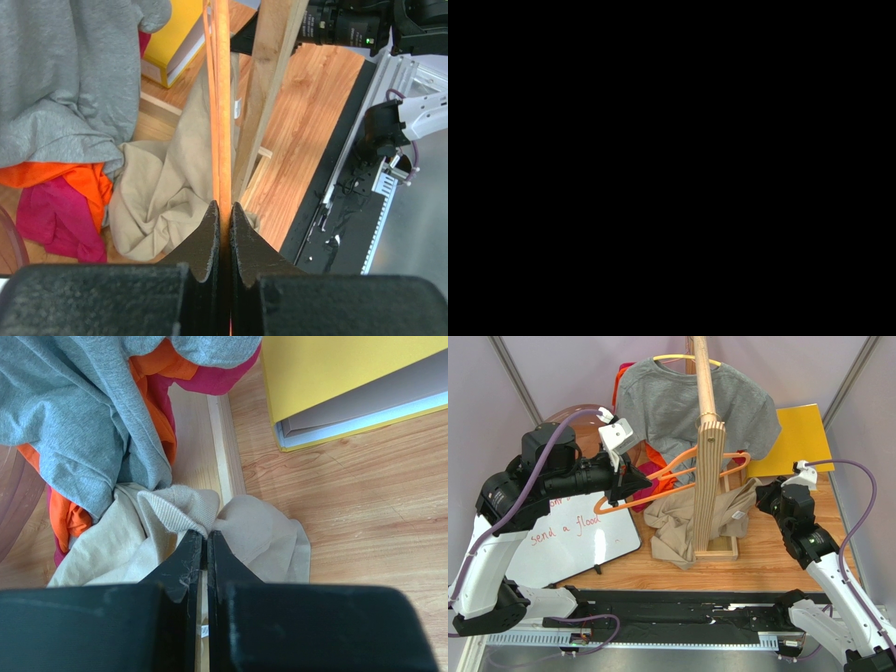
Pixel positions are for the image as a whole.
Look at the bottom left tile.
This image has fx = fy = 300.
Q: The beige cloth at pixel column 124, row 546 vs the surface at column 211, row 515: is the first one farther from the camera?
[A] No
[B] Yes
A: [B] Yes
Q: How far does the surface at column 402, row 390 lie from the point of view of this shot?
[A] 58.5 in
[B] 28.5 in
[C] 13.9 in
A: [C] 13.9 in
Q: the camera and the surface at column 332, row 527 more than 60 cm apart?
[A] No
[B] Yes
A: [A] No
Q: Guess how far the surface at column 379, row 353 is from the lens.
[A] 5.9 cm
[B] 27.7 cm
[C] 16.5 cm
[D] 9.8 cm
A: [B] 27.7 cm
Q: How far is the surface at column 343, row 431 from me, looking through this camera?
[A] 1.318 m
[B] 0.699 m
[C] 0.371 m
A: [C] 0.371 m
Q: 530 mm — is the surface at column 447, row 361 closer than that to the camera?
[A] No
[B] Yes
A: [B] Yes
